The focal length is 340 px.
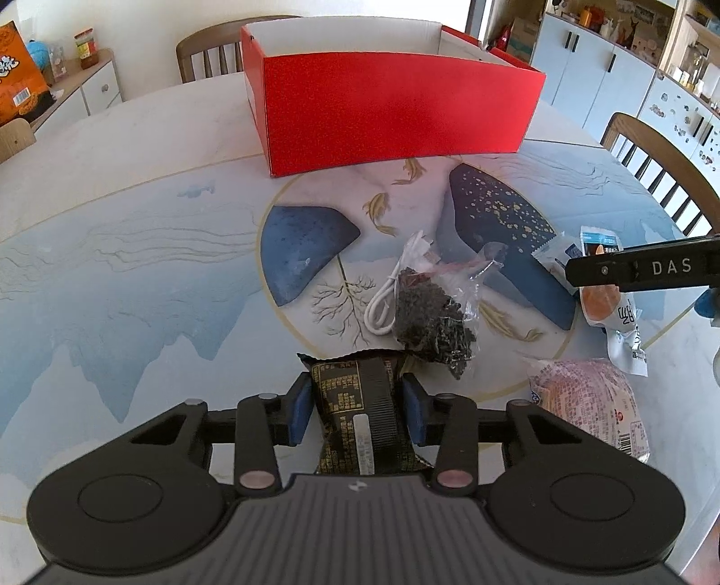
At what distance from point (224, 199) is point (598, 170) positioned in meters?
0.46

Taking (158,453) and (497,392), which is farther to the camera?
(497,392)

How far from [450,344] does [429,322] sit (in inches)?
0.57

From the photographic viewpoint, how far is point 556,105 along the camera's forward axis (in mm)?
1789

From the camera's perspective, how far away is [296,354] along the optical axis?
7.08 inches

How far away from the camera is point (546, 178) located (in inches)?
12.29

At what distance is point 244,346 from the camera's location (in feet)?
0.59

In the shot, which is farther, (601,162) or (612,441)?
(601,162)

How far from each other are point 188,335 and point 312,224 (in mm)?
116

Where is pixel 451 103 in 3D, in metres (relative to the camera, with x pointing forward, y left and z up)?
(0.254, -0.085, 0.174)

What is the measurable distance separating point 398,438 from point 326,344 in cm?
7.8

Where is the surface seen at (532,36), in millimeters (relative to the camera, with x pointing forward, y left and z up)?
(1674, -1322, 1970)

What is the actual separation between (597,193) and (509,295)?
245 millimetres

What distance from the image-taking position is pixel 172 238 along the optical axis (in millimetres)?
224

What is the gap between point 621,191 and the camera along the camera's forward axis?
13.10 inches

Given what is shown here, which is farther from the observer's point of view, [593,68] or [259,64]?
[593,68]

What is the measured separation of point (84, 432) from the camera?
0.14m

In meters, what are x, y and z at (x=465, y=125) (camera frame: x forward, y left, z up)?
(0.281, -0.105, 0.167)

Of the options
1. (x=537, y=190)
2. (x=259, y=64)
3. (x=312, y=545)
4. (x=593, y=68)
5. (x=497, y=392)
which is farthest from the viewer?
(x=593, y=68)

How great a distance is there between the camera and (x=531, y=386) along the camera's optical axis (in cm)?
16.9

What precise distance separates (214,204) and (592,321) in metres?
0.29

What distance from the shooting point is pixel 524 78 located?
0.796ft

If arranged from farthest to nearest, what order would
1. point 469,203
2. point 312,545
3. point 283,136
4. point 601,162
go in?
point 601,162 → point 469,203 → point 283,136 → point 312,545
